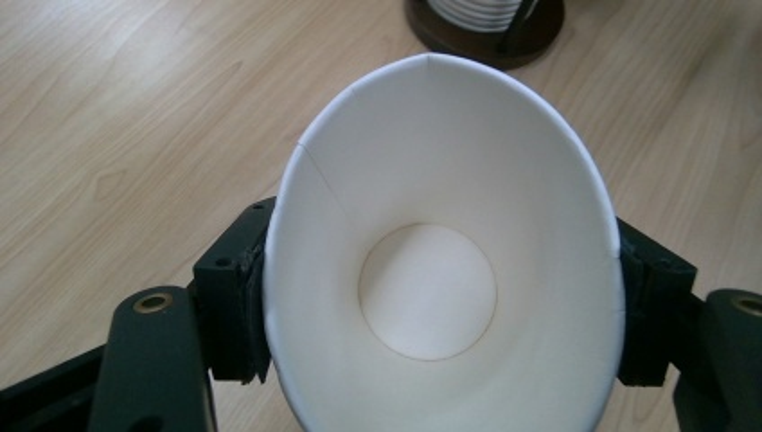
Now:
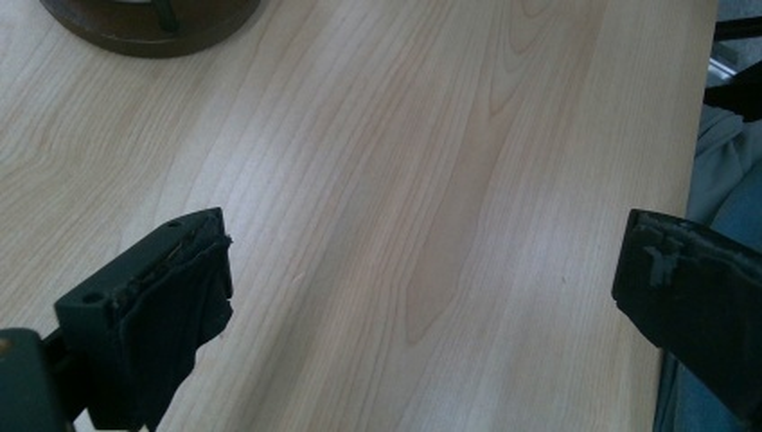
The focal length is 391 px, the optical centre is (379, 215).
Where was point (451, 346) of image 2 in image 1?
hidden
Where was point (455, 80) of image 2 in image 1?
[709, 115]
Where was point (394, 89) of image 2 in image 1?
[657, 115]
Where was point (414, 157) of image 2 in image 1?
[675, 170]
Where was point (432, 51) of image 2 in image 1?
[687, 90]
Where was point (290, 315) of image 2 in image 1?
hidden
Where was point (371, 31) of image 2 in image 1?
[636, 70]
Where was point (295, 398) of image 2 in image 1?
hidden
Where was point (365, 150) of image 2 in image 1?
[635, 158]
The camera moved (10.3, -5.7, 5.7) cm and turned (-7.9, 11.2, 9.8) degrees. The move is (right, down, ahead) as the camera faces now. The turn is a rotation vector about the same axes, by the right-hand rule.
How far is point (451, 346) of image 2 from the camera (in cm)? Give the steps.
In image 1: hidden, so can't triangulate
Depth ≈ 17.5 cm
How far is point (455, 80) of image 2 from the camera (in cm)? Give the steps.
In image 1: (709, 115)
Lens distortion: small
Corrected for the turn = (709, 115) rotated by (7.9, -11.2, -9.8) degrees = (585, 27)
Shift in x = 585 − 455 = 130 px
Pixels from centre = 585 − 379 = 206 px
Depth = (focal length × move right − pixels from centre × move ahead) / shift = (391 × 10.3 − 206 × 5.7) / 130 = (4027.3 − 1174.2) / 130 = 2853.1 / 130 = 21.9 cm
